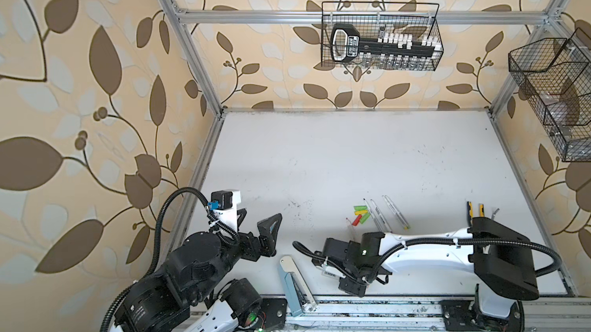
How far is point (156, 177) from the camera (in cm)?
89.8
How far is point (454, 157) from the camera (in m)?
1.096
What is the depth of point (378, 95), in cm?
123.1
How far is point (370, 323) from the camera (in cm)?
74.1
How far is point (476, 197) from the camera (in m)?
0.967
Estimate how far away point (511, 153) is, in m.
1.151
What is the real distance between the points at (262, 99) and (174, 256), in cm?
89.1
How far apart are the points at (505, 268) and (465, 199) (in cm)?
55.3
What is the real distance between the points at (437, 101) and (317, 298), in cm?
89.6
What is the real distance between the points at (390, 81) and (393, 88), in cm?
3.7
